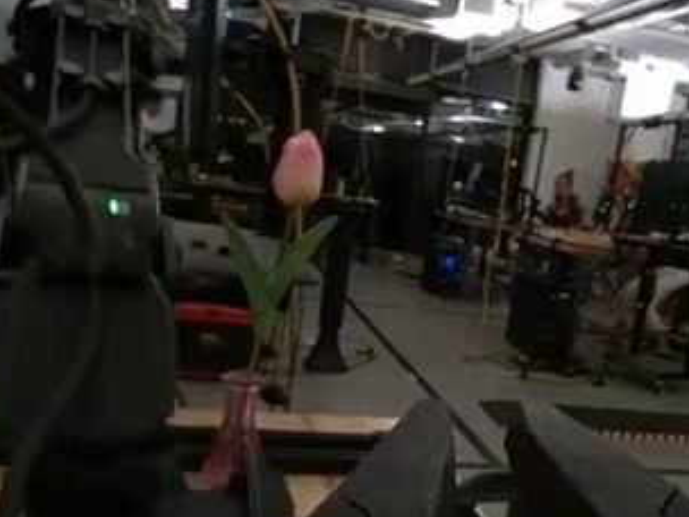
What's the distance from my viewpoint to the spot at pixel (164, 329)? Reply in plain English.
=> Relative to the camera, the spot at pixel (164, 329) sits at a depth of 0.9 ft.
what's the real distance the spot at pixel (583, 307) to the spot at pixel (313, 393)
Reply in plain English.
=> Going straight from the spot at pixel (583, 307) to the spot at pixel (313, 393) covers 7.6 ft.
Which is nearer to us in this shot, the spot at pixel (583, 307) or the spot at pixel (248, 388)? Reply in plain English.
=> Of the spot at pixel (248, 388) and the spot at pixel (583, 307), the one nearer the lens is the spot at pixel (248, 388).
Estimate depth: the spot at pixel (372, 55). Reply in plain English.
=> Seen from the camera, the spot at pixel (372, 55) lies at a depth of 19.4 ft.
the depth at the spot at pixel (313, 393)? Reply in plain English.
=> Along the camera's viewing axis, the spot at pixel (313, 393) is 11.9 ft out.
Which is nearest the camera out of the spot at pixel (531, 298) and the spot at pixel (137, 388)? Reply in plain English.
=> Of the spot at pixel (531, 298) and the spot at pixel (137, 388), the one in front from the camera's view is the spot at pixel (137, 388).
